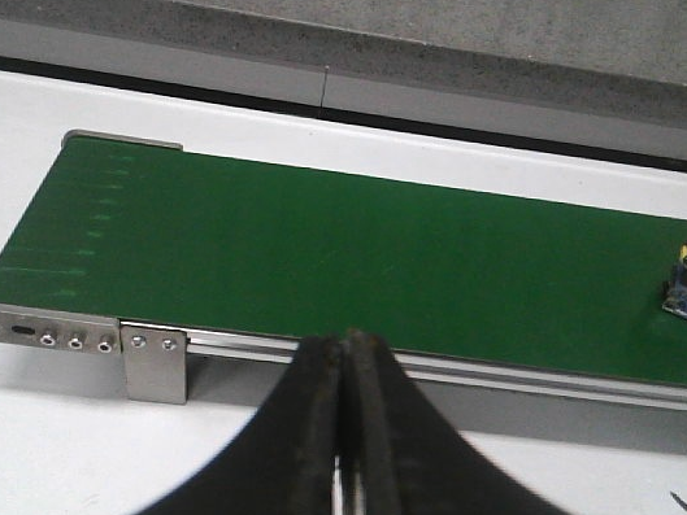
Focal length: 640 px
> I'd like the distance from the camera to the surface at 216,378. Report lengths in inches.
15.6 in.
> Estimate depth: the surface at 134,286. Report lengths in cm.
34.8 cm.
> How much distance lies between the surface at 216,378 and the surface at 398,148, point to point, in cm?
29.5 cm.
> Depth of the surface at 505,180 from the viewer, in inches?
23.0 in.
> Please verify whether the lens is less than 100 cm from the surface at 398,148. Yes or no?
Yes.
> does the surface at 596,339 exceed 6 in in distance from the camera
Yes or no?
Yes.
